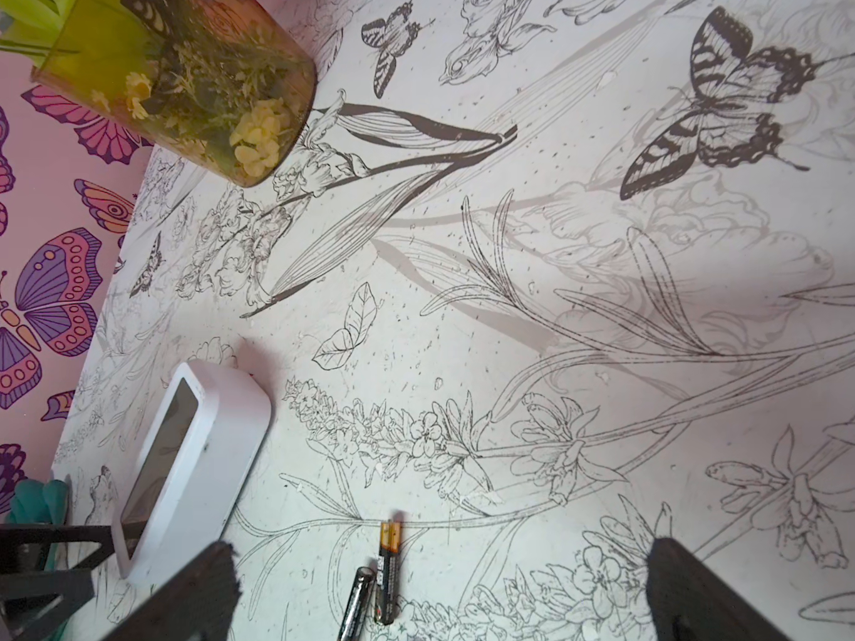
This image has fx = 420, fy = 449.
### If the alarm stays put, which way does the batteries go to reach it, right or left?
Left

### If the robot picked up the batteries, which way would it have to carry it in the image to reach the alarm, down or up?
Up

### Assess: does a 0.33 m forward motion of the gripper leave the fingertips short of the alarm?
Nope

